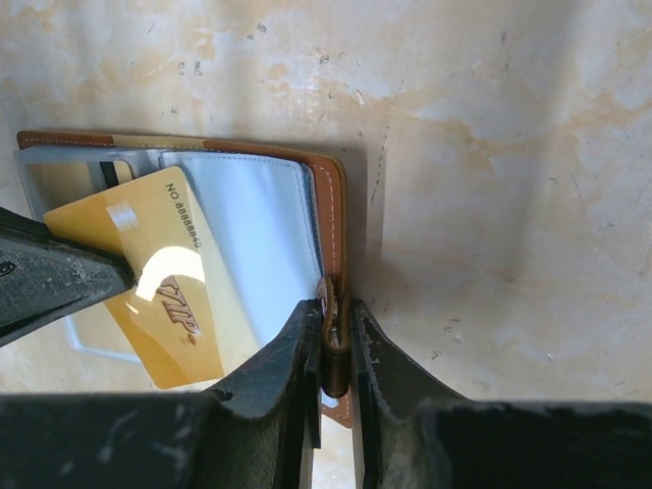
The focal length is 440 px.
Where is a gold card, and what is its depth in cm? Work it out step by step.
Position in the image: (180, 318)
Opposite edges: (110, 189), (199, 381)
Apparent span = √((199 - 110)² + (381 - 189)²) = 212 px
True span ≈ 8.6 cm
Depth = focal length × true span / apparent span = 440 × 8.6 / 212 = 17.8 cm
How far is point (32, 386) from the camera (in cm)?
29.1
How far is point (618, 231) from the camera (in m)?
0.109
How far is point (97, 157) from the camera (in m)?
0.161
